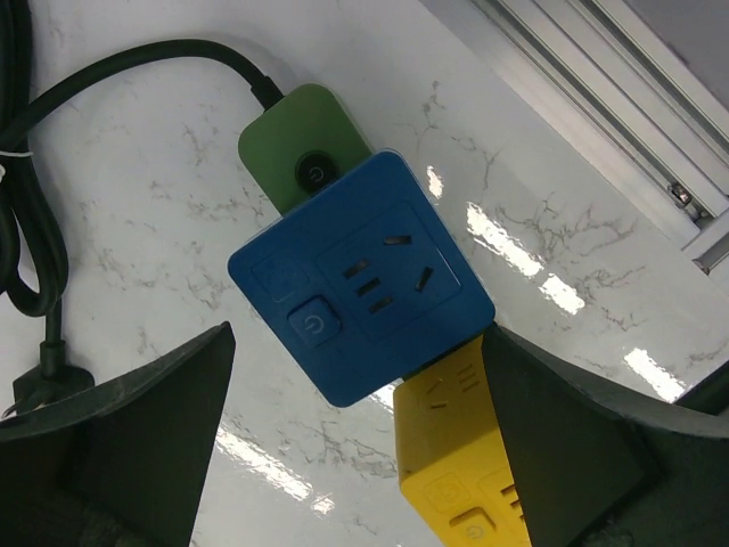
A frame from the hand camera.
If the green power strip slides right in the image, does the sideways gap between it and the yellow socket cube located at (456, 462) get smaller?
yes
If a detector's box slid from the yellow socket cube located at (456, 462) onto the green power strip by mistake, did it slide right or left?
left
